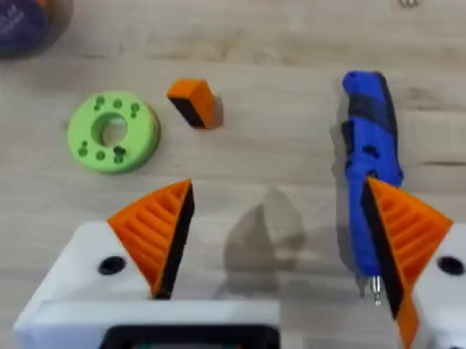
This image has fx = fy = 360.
> Find the true width of the bright green disc. Measure in cm. Return JSON.
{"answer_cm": 9}
> dist the screwdriver at (369, 129) to the bright green disc at (112, 105), in cm? Return JSON.
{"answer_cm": 26}
